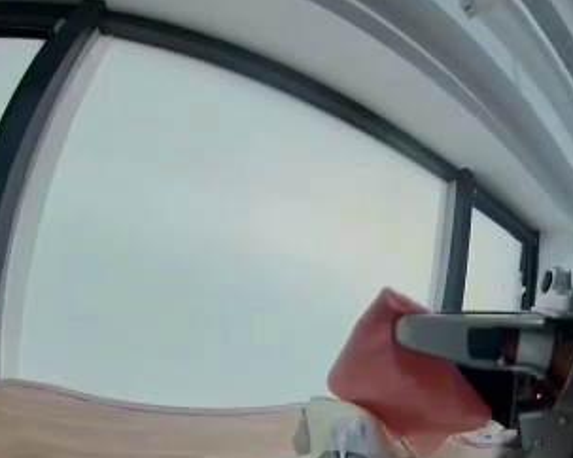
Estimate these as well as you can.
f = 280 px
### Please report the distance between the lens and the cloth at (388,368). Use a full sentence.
Measured from the camera, the cloth at (388,368) is 183 mm away.

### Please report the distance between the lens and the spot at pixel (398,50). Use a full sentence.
Measured from the camera, the spot at pixel (398,50) is 845 mm away.

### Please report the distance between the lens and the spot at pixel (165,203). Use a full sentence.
Measured from the camera, the spot at pixel (165,203) is 872 mm away.

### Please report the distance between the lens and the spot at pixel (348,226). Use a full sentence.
Measured from the camera, the spot at pixel (348,226) is 1082 mm away.

